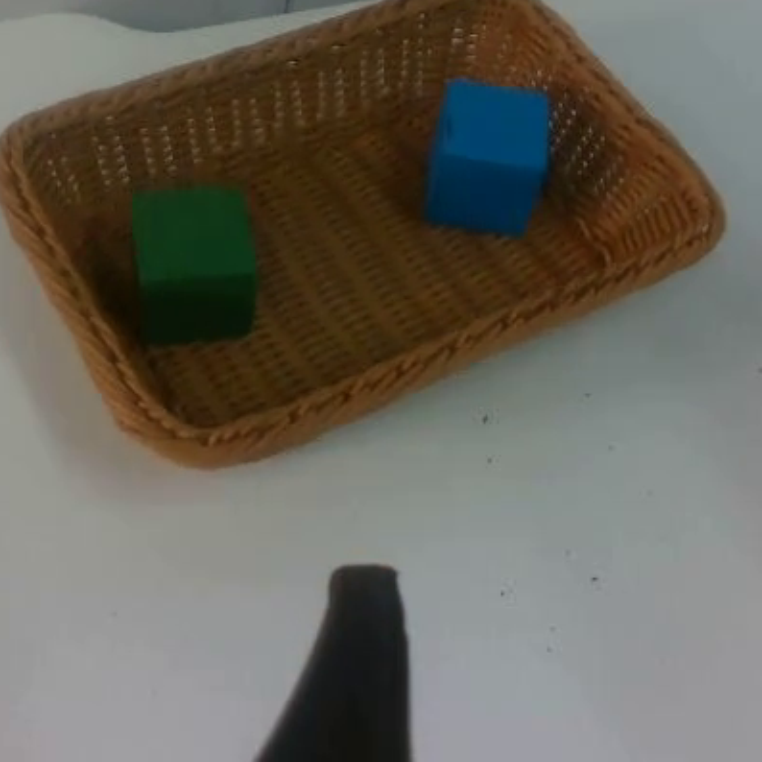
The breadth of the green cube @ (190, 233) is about 4.8 cm.
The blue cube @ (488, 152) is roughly 5.2 cm across.
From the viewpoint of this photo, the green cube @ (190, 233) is 49.4 cm away.
